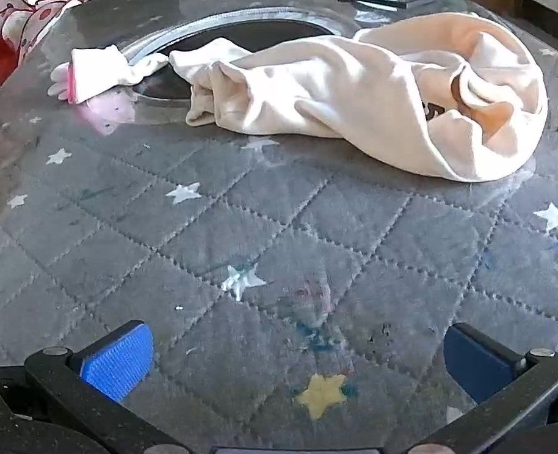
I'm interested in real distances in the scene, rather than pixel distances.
The distance separating the spot at (387, 84) and the spot at (179, 43) is roughly 342 millimetres.
The camera sees the spot at (202, 257) at a depth of 250 millimetres.
The direct distance between the spot at (202, 257) and the spot at (411, 184) works out to 132 millimetres.
The depth of the spot at (107, 120) is 399 millimetres.
Comparing how far the spot at (179, 43) and the spot at (411, 184) are from the camera, the nearer is the spot at (411, 184).
Going straight from the spot at (107, 120) to the spot at (102, 330) covers 246 millimetres.
From the lens, the spot at (387, 84) is about 288 millimetres away.
Checking the spot at (102, 330) against the spot at (19, 131), the farther from the camera turns out to be the spot at (19, 131).
